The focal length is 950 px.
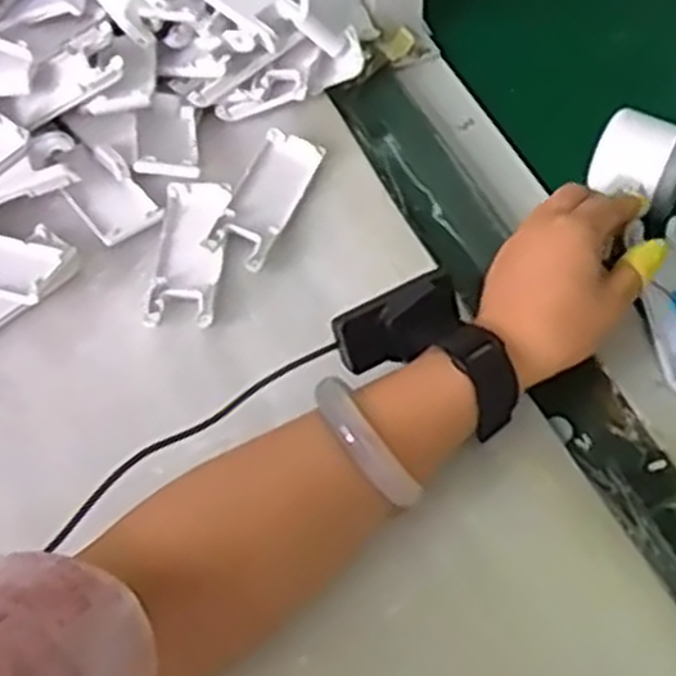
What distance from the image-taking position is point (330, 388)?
45.8 cm

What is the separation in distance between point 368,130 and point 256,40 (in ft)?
0.318

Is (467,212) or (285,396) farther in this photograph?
(467,212)

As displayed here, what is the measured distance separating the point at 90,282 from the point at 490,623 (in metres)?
0.298

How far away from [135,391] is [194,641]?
0.508 ft

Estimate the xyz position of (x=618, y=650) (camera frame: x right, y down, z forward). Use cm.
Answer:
(12.9, 14.3, 44.0)

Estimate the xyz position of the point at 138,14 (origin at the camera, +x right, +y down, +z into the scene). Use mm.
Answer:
(-128, -209, 614)

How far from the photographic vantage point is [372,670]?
1.424ft

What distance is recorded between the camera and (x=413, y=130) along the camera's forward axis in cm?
63.4

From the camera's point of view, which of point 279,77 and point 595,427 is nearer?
point 595,427

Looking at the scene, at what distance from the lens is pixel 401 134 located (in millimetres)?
636

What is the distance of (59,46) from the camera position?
0.611 meters

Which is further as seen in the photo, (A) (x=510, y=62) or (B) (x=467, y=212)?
(A) (x=510, y=62)

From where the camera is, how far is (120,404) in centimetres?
52.6

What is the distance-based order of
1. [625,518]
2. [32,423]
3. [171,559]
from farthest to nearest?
[32,423]
[625,518]
[171,559]

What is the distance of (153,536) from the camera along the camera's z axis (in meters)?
0.422

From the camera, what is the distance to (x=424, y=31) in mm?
676

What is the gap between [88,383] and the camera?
0.532 meters

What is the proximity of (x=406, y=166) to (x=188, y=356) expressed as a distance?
0.643 ft

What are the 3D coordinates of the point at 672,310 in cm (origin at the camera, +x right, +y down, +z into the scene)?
(18.9, -1.6, 52.2)

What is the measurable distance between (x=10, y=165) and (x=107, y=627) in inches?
11.94

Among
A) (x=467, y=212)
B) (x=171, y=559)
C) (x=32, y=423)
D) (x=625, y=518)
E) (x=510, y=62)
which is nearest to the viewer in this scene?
(x=171, y=559)

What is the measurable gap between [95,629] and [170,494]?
7.9 centimetres
